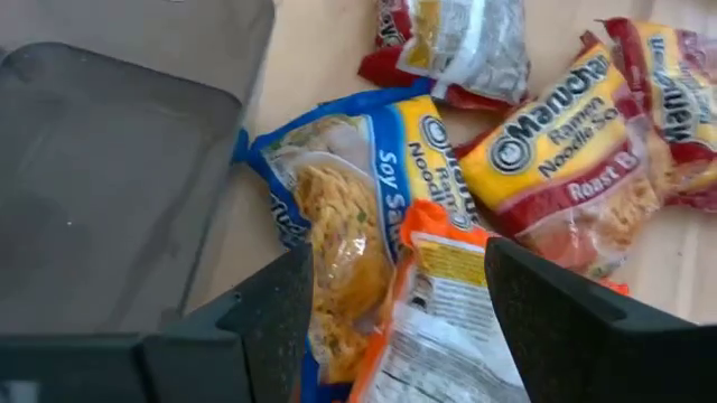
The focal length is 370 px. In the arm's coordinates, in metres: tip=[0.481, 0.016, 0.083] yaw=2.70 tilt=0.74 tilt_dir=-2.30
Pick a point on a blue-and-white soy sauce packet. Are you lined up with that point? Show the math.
Blue-and-white soy sauce packet: at (348, 213)
Spot straight below the gripper: (351, 284)
Offset right in the picture ≈ -0.003 m
Offset up in the picture ≈ 0.028 m
Picture right, in the arm's axes = (cos(yaw), sin(yaw)) = (cos(2.70), sin(2.70)) = (-0.904, 0.427)
Picture up, in the arm's axes = (-sin(yaw), cos(yaw)) = (-0.427, -0.904)
Move = offset right × picture right + offset up × picture up = -0.003 × (-0.904, 0.427) + 0.028 × (-0.427, -0.904) = (-0.009, -0.027) m
Goal = tip + move = (0.481, 0.016) + (-0.009, -0.027) = (0.472, -0.011) m
Length of the move = √((-0.009)² + (-0.027)²) = 0.028 m
Lined up (within 0.02 m)? 0.028 ≥ 0.02, so no
